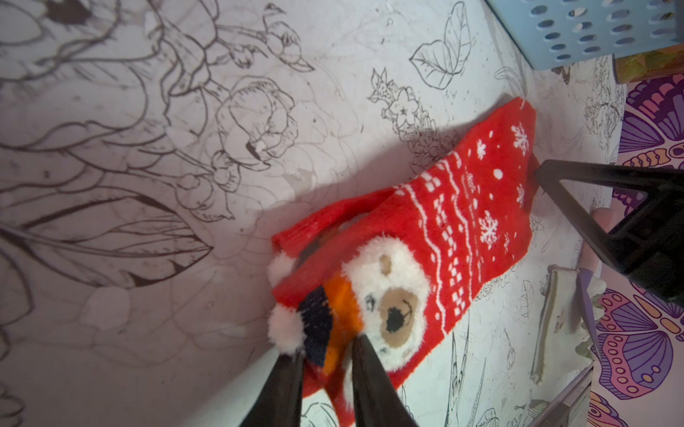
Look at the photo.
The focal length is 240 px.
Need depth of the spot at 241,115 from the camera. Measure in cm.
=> Looks like 8.5 centimeters.
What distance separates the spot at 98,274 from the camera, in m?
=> I'd say 0.068 meters.
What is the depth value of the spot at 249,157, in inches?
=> Approximately 3.5 inches.
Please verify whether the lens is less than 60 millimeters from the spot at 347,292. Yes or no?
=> No.
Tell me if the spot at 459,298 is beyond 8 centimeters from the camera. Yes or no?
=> Yes.
